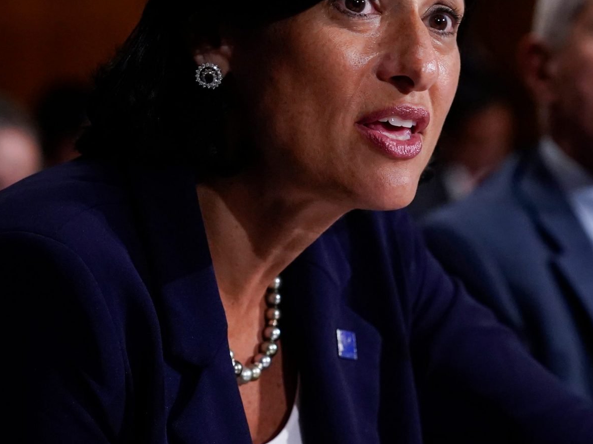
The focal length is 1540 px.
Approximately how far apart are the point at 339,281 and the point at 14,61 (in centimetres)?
606

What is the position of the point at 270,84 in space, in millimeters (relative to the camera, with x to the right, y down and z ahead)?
(-23, -121, 1357)

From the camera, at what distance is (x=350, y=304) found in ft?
5.12

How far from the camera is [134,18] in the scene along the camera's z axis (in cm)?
718

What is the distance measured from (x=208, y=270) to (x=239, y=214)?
89 mm

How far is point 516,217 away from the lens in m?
2.11

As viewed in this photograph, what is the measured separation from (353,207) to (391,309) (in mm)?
208

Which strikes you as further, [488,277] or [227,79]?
[488,277]

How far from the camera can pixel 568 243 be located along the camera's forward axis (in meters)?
2.09

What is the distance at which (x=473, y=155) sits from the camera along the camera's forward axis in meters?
5.28

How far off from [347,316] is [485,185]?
76 centimetres

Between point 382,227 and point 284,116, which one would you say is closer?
point 284,116

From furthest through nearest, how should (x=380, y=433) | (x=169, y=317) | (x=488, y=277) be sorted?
1. (x=488, y=277)
2. (x=380, y=433)
3. (x=169, y=317)

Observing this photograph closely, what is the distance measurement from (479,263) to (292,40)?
766mm

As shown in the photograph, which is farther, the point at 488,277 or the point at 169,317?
the point at 488,277

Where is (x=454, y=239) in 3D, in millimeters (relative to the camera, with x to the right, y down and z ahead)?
(211, 23, 2046)

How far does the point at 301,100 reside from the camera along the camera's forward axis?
4.41 feet

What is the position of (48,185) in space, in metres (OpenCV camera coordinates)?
(-0.21, -0.03, 1.32)

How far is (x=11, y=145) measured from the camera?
3750mm

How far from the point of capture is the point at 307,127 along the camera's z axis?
1.35m

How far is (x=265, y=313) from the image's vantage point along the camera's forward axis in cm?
150

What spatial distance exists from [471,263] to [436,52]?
711mm

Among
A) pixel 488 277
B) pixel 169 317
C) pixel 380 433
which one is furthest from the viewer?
pixel 488 277
